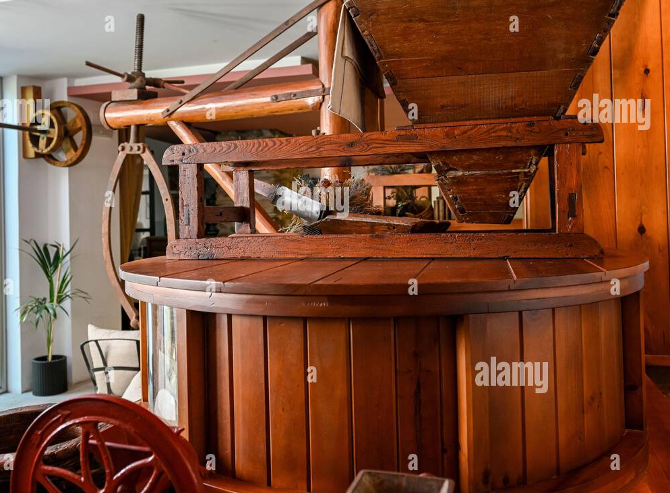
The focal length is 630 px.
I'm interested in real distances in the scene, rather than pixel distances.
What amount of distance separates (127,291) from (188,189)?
0.41 metres

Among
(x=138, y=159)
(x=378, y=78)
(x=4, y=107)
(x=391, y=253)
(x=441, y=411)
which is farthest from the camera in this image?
(x=138, y=159)

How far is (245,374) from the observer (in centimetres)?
151

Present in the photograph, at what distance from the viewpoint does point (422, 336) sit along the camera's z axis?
1407mm

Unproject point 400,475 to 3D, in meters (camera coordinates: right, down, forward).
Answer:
(0.11, 0.38, 1.04)

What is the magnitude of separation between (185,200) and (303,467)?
40.6 inches

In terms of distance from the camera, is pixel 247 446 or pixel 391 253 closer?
pixel 247 446

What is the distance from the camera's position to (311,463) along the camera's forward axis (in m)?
1.46

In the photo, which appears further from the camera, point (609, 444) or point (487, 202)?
point (487, 202)

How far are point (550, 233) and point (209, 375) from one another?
1.02 metres

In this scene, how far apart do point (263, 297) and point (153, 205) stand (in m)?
8.36

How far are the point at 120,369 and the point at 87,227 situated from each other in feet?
11.4

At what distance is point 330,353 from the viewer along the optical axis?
4.68 ft

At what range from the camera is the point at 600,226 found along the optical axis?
2737mm

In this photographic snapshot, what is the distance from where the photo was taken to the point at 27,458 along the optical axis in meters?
1.27

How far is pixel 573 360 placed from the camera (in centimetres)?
154

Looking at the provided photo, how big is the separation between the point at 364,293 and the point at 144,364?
887 millimetres

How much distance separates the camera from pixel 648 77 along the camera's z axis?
2673 mm

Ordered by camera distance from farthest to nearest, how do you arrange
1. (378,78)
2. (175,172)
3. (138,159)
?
(175,172) > (138,159) > (378,78)

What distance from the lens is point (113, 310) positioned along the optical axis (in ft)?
23.6

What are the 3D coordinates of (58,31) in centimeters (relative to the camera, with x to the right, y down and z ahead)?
(-217, -169, 480)

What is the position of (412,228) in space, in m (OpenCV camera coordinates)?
(0.25, -0.06, 2.04)

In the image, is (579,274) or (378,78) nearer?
(579,274)
